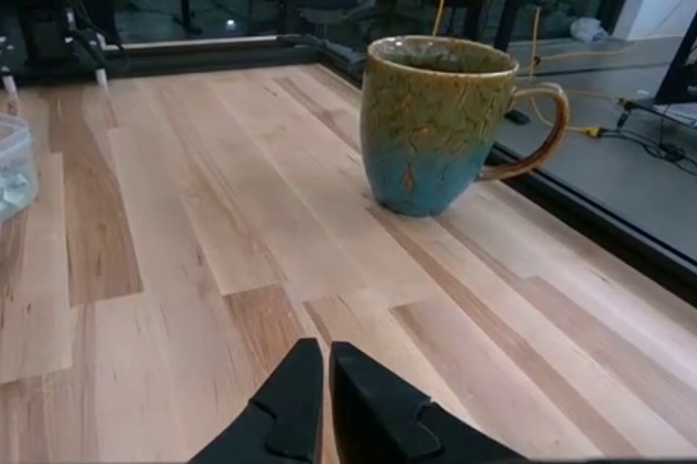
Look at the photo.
Query: Judging by the image, how wide do you think the green-and-brown glazed mug is? Round it.
Result: approximately 0.15 m
Query: From this vantage point, how far off is the green-and-brown glazed mug? Round it.
Result: approximately 0.32 m
